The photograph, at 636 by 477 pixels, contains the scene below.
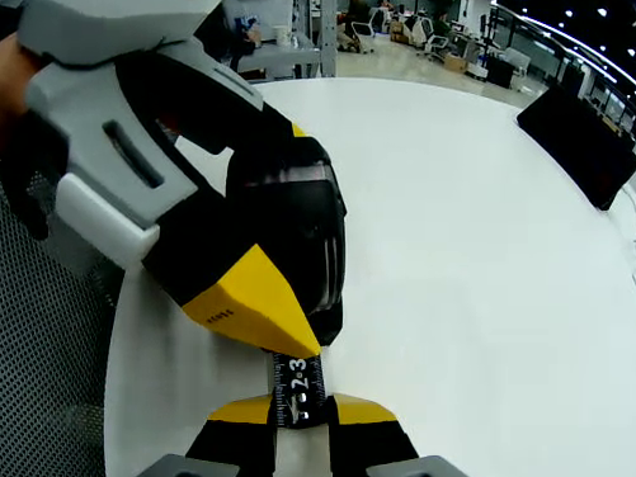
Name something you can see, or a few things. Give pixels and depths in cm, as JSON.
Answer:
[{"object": "blade", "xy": [295, 385], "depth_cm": 11.0}]

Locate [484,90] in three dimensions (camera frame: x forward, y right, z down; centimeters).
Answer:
(283.2, 234.4, -213.3)

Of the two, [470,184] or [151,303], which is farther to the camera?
[470,184]

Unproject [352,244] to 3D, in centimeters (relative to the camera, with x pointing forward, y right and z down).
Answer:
(18.1, 2.3, 0.4)

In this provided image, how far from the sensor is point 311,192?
9.5 centimetres

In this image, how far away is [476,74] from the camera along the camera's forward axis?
3146 mm

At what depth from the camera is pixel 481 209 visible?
0.695 ft

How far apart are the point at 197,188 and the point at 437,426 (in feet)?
0.510

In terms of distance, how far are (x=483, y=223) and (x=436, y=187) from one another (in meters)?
0.053

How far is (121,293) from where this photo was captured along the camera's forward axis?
0.152 metres

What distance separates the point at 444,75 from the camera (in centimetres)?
295.3

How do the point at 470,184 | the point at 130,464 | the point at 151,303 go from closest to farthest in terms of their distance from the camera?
the point at 130,464 < the point at 151,303 < the point at 470,184

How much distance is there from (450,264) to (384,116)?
0.728 feet

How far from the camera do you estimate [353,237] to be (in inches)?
7.29

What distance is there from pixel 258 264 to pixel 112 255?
4.4 centimetres

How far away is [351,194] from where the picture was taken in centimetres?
21.3

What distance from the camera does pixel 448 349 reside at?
5.33 inches

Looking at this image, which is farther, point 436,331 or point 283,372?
point 436,331
